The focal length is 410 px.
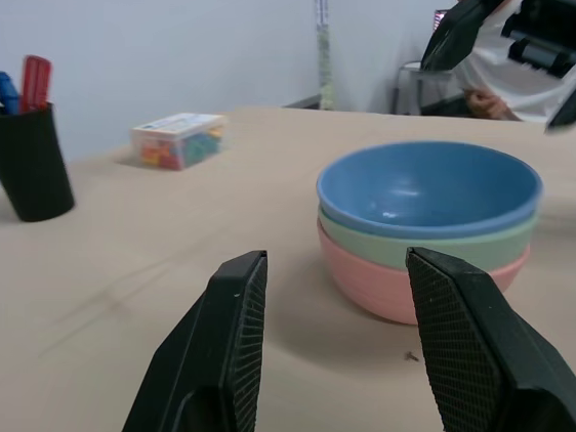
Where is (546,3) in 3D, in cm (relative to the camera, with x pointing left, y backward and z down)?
(-14.0, -21.4, -11.6)

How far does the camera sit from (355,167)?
299 mm

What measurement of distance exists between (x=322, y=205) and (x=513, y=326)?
179 millimetres

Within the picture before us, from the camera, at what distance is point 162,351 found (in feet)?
0.21

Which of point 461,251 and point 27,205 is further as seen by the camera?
point 27,205

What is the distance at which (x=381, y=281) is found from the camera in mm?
223

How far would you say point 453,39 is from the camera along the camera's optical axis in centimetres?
24.9

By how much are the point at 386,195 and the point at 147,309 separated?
0.666ft

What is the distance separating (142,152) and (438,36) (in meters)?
0.49

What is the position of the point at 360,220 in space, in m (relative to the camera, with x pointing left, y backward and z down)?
(-0.039, -0.214, 0.003)

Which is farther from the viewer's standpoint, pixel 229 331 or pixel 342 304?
pixel 342 304

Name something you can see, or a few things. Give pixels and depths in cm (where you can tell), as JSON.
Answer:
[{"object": "person", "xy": [504, 82]}, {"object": "pink bowl", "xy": [397, 287]}, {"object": "green bowl", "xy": [384, 249], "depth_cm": 21.1}]

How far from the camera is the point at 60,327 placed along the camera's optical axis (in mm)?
296

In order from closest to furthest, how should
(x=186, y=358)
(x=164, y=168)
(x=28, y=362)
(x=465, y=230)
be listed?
(x=186, y=358) < (x=465, y=230) < (x=28, y=362) < (x=164, y=168)

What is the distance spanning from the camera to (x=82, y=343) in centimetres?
27.8

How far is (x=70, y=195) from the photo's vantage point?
0.50 metres

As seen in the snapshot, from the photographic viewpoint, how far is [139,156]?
63.1cm
